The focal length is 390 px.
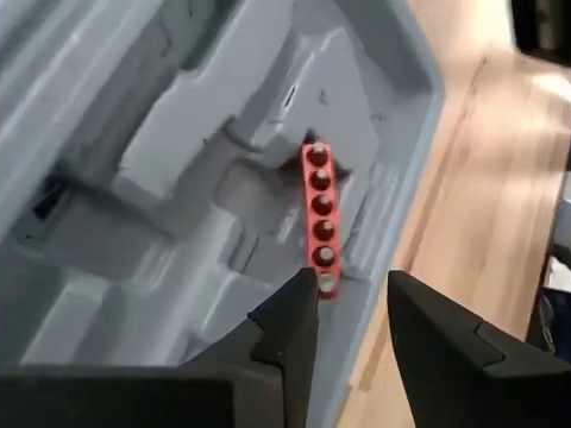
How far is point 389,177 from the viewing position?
17.1 cm

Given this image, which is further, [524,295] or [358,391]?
[524,295]

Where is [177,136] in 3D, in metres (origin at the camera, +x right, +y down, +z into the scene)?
(-0.027, -0.020, 0.102)

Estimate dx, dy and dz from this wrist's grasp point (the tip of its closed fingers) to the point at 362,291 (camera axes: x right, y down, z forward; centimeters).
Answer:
(1.4, 1.3, 5.4)

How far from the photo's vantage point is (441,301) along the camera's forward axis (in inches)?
3.12

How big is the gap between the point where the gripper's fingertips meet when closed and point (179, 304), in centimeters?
4.9

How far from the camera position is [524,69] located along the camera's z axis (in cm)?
28.4

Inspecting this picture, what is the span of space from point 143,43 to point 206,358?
7.9 centimetres

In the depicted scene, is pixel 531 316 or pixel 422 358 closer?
pixel 422 358

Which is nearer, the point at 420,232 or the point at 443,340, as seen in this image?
the point at 443,340

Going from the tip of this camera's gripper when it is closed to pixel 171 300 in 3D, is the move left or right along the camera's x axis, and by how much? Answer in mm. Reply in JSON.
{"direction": "left", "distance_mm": 50}

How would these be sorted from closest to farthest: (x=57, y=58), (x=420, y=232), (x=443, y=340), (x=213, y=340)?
(x=443, y=340)
(x=57, y=58)
(x=213, y=340)
(x=420, y=232)

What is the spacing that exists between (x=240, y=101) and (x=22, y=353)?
0.267 ft

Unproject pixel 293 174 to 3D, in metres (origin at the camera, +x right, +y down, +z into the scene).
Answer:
(0.003, -0.014, 0.135)

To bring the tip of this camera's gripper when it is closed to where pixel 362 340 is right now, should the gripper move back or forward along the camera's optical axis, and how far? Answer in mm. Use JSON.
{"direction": "forward", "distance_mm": 60}

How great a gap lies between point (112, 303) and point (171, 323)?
1.7cm

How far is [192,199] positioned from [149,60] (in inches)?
1.49

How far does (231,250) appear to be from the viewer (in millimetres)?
121

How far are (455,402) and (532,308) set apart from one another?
0.358 metres

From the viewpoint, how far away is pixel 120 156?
0.315 ft

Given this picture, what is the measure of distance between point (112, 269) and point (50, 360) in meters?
0.024

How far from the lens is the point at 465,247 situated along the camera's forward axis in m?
0.244

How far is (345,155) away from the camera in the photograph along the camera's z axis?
5.67 inches

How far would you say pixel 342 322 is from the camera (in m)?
0.157

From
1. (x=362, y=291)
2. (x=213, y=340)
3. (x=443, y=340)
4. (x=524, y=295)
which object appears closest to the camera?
(x=443, y=340)

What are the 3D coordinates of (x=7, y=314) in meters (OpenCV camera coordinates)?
(-0.061, 0.022, 0.088)

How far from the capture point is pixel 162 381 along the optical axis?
0.036 m
